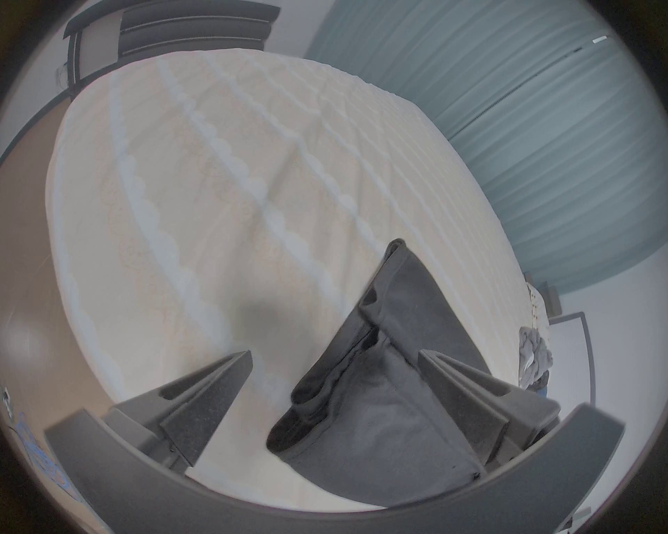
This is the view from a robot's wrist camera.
Query: Using depth, how far is the spot at (274, 245) from the spot at (340, 326)?
[a] 12.8 cm
[b] 7.8 cm
Result: b
Query: Distance from camera to the spot at (441, 155): does it exceed 20 cm?
[a] Yes
[b] No
Result: a
Query: How far does the camera sit from the spot at (379, 151)?
[a] 12.3 cm
[b] 5.9 cm
[c] 25.7 cm
Result: c
Query: Quick one: depth of the spot at (283, 183)?
[a] 10.3 cm
[b] 14.6 cm
[c] 7.3 cm
[d] 5.2 cm
Result: b
Query: Depth reading at the spot at (274, 245)?
[a] 5.9 cm
[b] 26.9 cm
[c] 12.6 cm
[d] 2.8 cm
Result: c
